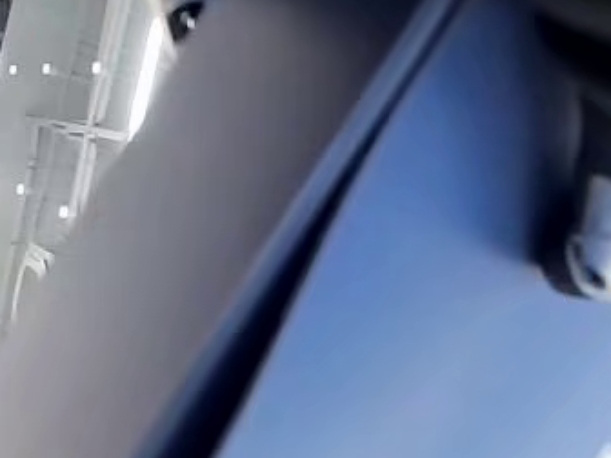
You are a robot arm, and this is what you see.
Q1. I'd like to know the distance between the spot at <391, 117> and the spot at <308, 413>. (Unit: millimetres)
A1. 42 mm

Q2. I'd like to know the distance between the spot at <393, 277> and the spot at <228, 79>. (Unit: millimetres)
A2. 35 mm

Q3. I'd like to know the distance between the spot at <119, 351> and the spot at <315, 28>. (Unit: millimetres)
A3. 49 mm

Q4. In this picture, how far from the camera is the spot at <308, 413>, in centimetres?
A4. 7.6 cm

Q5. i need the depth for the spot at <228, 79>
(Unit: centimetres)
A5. 7.7 cm

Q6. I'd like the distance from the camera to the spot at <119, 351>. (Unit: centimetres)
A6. 7.7 cm

